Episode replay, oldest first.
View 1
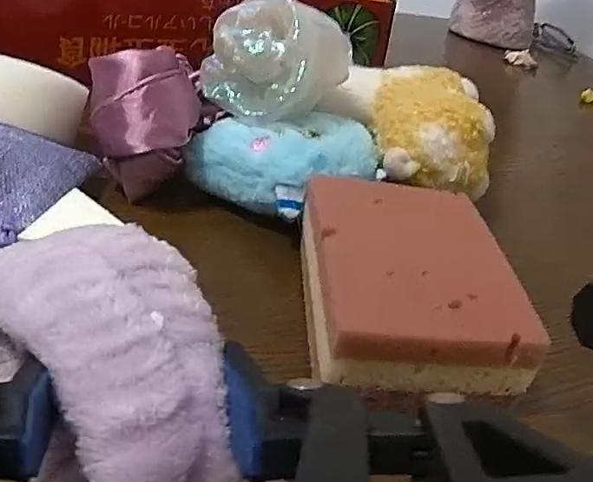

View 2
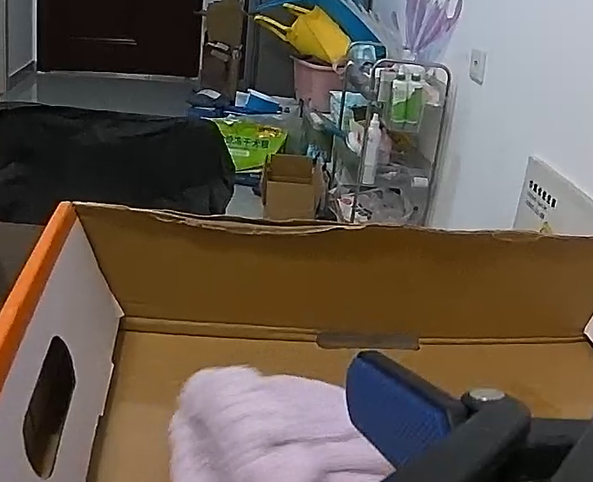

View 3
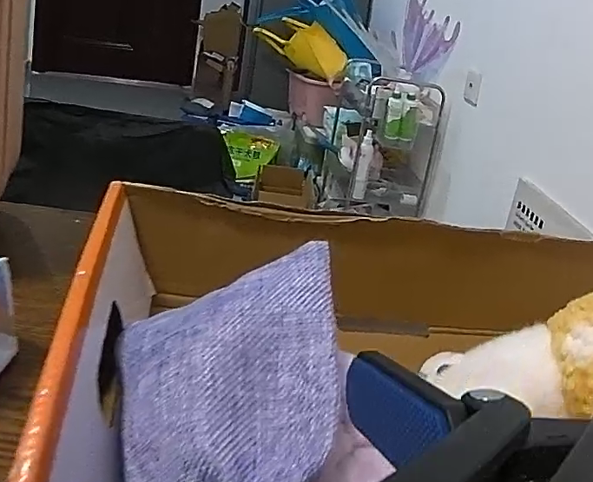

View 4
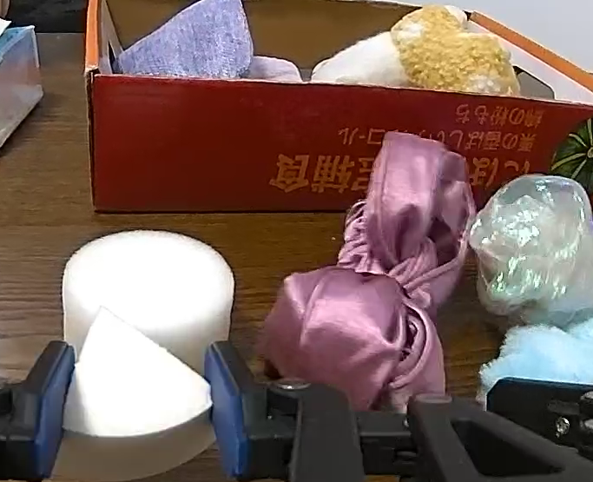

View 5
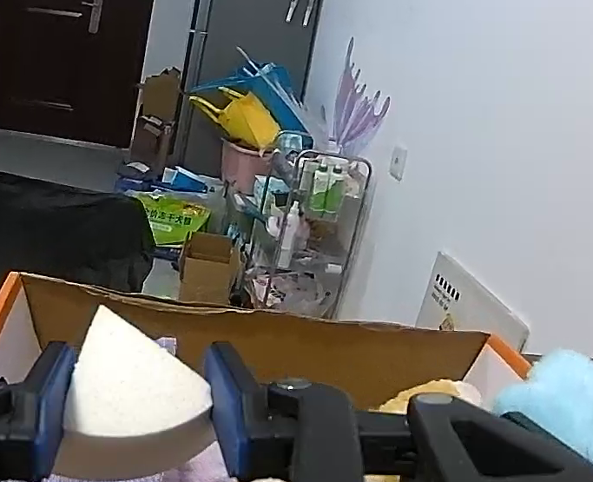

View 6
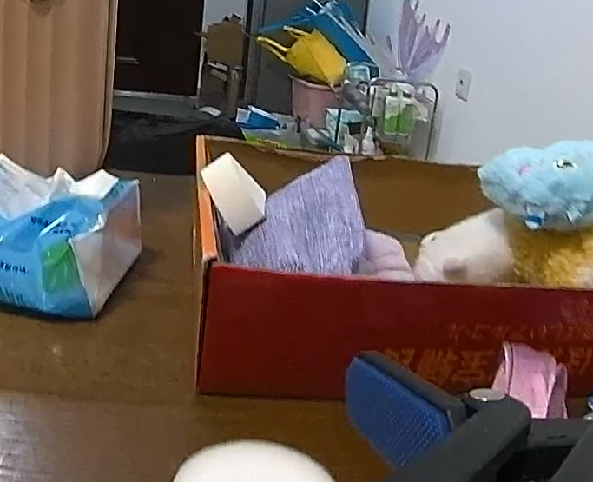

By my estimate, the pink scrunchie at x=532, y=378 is 9.4 inches from the camera.
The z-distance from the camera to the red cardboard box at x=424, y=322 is 12.0 inches.
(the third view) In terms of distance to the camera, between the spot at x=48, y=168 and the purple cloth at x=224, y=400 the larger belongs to the spot at x=48, y=168.
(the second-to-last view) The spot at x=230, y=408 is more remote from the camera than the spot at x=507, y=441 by 0.9 inches.
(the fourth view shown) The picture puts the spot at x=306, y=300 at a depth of 8.1 inches.
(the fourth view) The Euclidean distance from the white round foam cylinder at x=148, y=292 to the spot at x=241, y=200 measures 4.8 inches.
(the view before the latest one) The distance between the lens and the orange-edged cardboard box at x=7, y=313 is 12.7 inches.
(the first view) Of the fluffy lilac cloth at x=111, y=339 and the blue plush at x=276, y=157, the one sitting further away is the blue plush.
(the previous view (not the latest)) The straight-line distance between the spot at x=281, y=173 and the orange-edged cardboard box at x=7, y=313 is 74.0 inches.
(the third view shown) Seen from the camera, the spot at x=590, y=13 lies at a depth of 47.6 inches.
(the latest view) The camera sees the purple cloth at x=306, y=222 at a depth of 14.2 inches.
